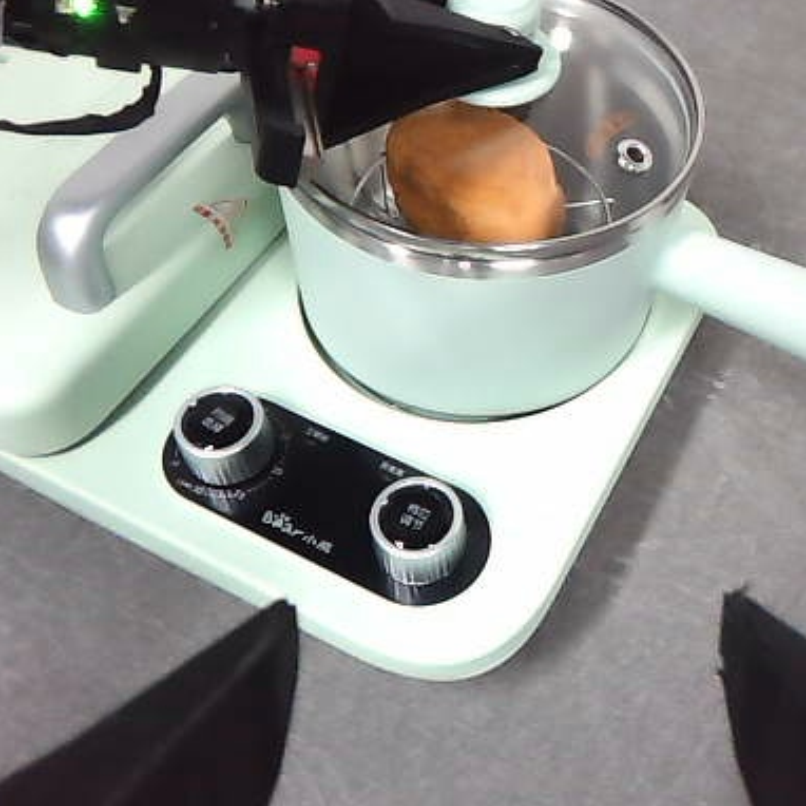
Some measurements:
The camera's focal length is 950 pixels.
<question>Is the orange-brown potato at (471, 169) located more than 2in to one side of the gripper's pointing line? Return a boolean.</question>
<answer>False</answer>
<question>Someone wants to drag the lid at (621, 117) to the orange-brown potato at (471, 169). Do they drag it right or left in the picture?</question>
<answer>Left.</answer>
